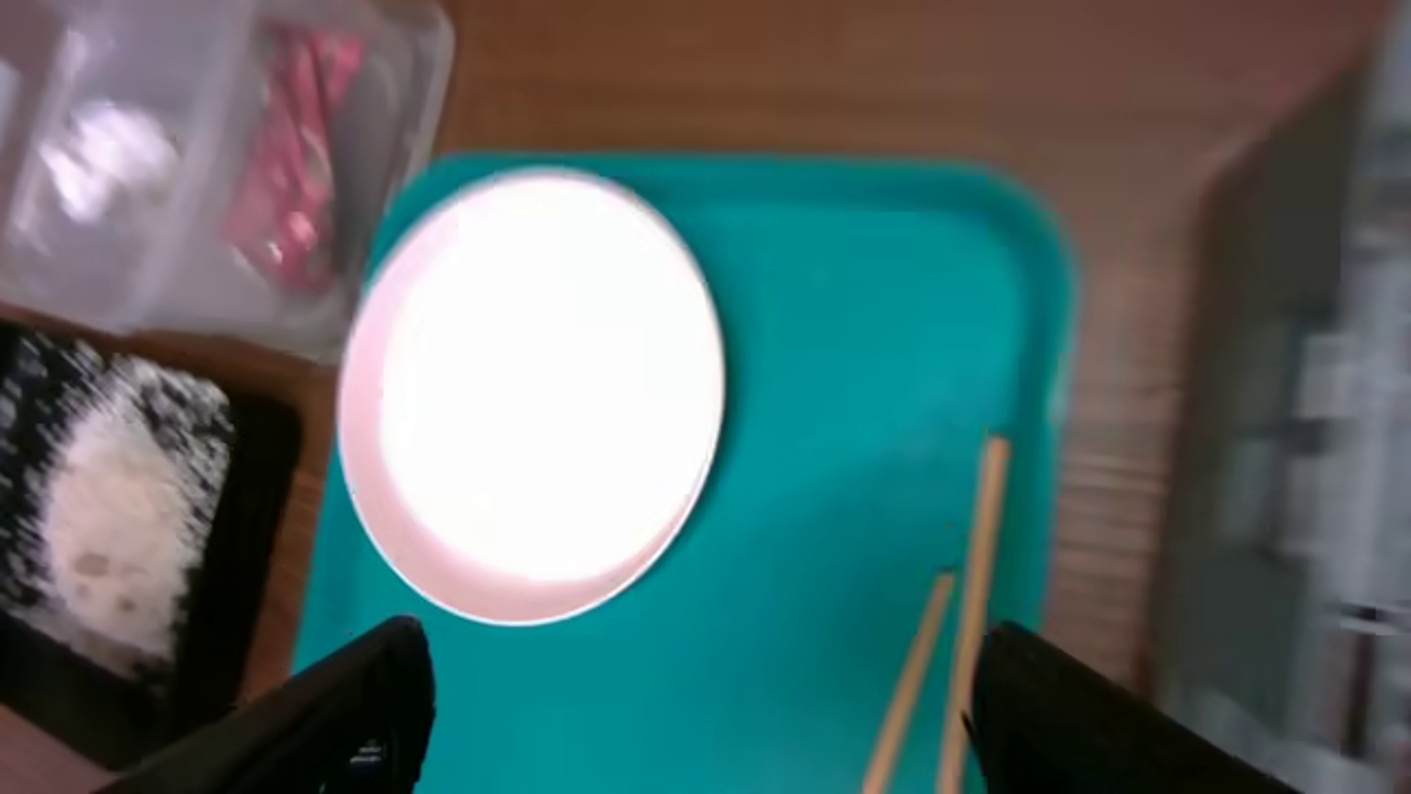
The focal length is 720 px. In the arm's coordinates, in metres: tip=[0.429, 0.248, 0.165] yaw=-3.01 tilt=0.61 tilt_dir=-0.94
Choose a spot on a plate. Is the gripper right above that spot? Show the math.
Plate: pixel (534, 387)
Going straight down, the gripper lands at: (852, 538)
Error right in the image ≈ -0.130 m
Error up in the image ≈ 0.059 m
Image right, in the arm's axes = (cos(yaw), sin(yaw)) = (cos(-3.01), sin(-3.01)) = (-0.991, -0.131)
Image up, in the arm's axes = (-sin(yaw), cos(yaw)) = (0.131, -0.991)
Move = error right · image right + error up · image up = -0.130 · (-0.991, -0.131) + 0.059 · (0.131, -0.991) = (0.137, -0.041) m
Target = tip + move = (0.429, 0.248) + (0.137, -0.041) = (0.566, 0.207) m
Distance to move = √(0.137² + (-0.041)²) = 0.143 m
Lined up (within 0.02 m)? 0.143 ≥ 0.02, so no
